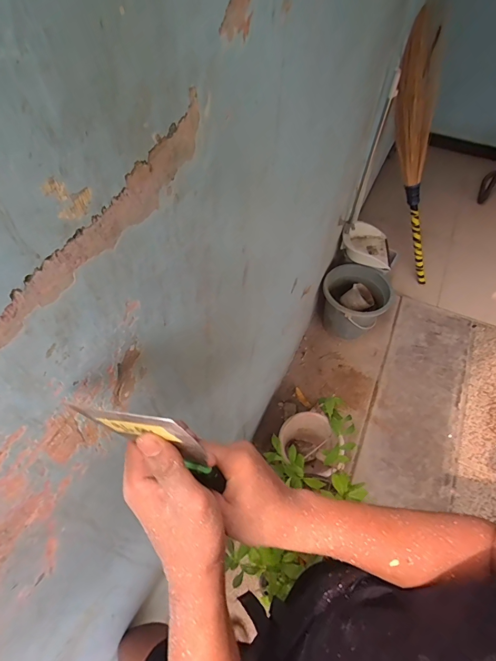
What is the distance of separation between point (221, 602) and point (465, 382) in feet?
5.84

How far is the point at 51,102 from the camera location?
0.597 feet

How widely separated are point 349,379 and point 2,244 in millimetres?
1677

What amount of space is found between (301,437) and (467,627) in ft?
4.34

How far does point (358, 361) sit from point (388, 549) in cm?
151.2

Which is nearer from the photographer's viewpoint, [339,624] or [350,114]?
[339,624]

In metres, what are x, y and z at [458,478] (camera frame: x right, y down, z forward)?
(0.855, 0.601, 1.451)

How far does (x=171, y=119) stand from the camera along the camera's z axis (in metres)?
0.28

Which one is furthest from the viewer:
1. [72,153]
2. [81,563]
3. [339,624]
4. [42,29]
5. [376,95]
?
[376,95]

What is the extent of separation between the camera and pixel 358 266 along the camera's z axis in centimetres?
179.6

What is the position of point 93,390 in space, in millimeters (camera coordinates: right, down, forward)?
(-134, 52, 310)

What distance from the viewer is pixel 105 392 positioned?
1.081ft

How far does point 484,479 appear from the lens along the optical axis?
57.05 inches

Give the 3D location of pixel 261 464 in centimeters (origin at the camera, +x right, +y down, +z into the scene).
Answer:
(1.3, 12.6, 33.6)

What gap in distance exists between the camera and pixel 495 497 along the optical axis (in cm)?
140.4

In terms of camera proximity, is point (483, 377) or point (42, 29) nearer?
point (42, 29)

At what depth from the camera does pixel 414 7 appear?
1272mm

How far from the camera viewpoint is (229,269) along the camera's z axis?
508 mm

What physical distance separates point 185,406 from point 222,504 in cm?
25.3

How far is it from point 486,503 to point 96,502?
5.103ft

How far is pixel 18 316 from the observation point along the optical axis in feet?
0.69

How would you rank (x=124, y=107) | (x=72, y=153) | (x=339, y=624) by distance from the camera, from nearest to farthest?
(x=72, y=153), (x=124, y=107), (x=339, y=624)

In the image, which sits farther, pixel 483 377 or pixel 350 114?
pixel 483 377
